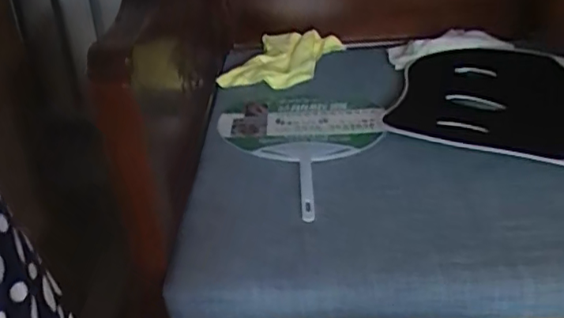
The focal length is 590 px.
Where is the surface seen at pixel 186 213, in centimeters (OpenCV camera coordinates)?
(-9.7, 5.5, 59.4)

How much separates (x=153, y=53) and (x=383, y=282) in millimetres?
437

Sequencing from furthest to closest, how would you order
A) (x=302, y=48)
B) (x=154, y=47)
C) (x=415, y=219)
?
(x=302, y=48) → (x=154, y=47) → (x=415, y=219)

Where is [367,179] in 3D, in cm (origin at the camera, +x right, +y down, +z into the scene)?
(9.7, 2.4, 66.3)

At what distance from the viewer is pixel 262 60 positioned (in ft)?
3.142

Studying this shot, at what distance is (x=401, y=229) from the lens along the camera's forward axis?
1.827ft

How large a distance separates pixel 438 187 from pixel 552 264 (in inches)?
5.24

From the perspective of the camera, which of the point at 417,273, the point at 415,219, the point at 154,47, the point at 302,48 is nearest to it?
the point at 417,273

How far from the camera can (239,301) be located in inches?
20.18

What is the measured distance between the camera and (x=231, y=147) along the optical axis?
73.6 centimetres

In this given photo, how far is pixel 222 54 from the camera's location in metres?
1.035

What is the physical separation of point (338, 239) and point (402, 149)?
18.4 cm

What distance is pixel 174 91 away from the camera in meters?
0.764

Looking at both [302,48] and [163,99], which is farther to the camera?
[302,48]

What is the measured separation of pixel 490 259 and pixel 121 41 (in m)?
0.367

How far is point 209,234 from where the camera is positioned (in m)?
0.575

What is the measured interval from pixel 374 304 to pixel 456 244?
101 mm

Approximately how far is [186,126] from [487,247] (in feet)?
1.330

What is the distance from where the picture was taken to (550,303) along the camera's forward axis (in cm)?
50.5

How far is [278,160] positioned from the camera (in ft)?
2.304

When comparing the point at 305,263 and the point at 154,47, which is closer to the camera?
the point at 305,263

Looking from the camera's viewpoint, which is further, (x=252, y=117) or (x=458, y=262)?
(x=252, y=117)

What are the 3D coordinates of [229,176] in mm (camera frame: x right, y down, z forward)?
(-61, 20, 685)
